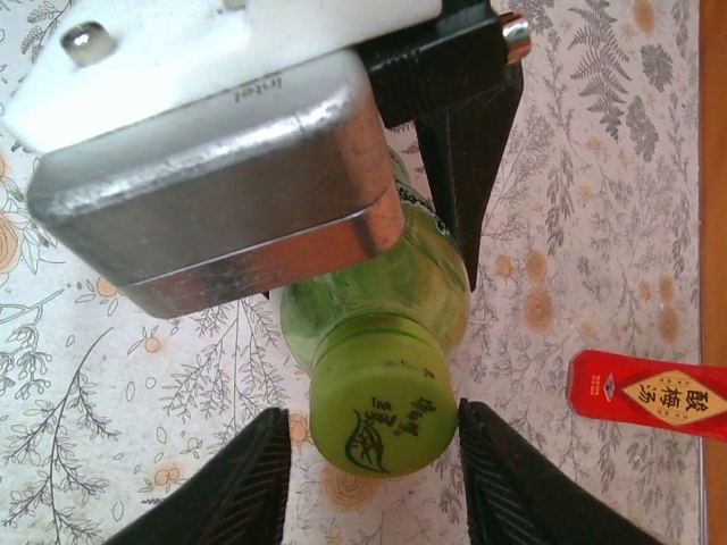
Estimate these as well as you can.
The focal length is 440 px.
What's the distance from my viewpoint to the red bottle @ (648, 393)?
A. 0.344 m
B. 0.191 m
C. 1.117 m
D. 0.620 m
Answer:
A
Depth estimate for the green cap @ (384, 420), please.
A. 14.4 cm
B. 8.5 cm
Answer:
B
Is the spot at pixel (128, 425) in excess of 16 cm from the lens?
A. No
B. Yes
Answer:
B
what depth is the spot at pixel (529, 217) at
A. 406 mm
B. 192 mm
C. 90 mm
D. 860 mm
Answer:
A
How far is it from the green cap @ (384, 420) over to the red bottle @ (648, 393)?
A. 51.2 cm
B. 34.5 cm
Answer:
B
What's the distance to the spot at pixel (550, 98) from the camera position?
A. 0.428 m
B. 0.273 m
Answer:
A
